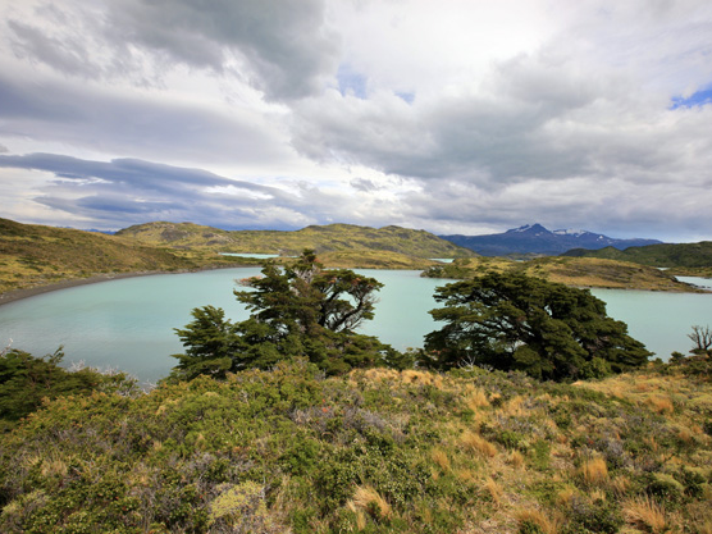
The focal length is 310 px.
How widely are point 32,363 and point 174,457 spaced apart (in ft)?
40.4

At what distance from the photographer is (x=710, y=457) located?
6132 millimetres

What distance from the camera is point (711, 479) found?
17.3 ft

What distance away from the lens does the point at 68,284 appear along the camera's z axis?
230 ft

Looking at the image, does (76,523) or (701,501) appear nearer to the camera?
(76,523)

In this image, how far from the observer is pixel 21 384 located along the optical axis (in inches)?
473

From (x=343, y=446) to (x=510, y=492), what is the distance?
331cm

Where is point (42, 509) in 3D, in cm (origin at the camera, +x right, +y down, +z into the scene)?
(-392, 306, 411)

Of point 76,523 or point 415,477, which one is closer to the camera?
point 76,523

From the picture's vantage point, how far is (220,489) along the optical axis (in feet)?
16.5

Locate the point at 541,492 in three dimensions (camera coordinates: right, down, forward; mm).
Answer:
(3320, 4045, 5324)

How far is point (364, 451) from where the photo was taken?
6.33 m

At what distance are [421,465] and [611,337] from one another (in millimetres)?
23941

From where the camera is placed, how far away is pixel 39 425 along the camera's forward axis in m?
7.35

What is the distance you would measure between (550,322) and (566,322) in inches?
127

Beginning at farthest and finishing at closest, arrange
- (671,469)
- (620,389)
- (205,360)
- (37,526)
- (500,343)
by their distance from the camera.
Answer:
(500,343) > (205,360) > (620,389) > (671,469) > (37,526)

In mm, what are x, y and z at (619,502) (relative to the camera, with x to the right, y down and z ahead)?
(4404, 3952, 4904)

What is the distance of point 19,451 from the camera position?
6217 mm

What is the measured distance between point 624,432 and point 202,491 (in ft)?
31.7

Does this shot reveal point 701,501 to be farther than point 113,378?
No

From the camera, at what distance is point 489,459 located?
6657 millimetres

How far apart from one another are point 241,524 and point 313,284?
19845 millimetres

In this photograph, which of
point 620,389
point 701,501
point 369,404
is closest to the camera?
point 701,501
